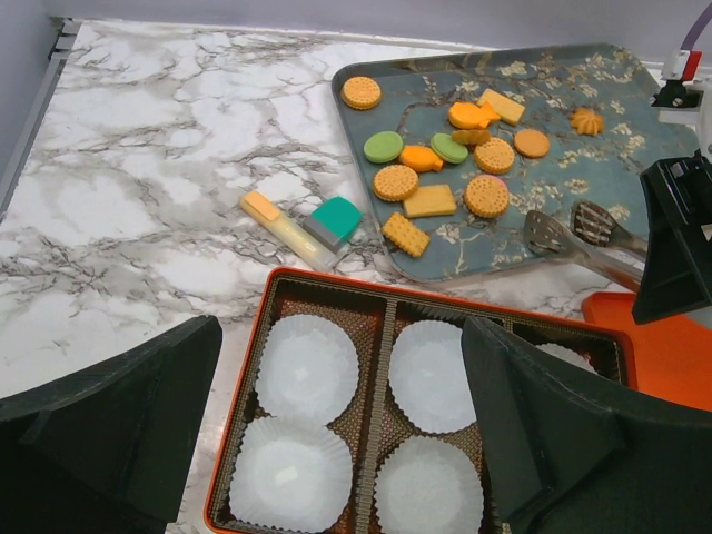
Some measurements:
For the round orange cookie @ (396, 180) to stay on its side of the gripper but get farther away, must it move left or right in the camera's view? Right
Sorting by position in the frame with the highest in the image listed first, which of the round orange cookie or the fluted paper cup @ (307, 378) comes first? The round orange cookie
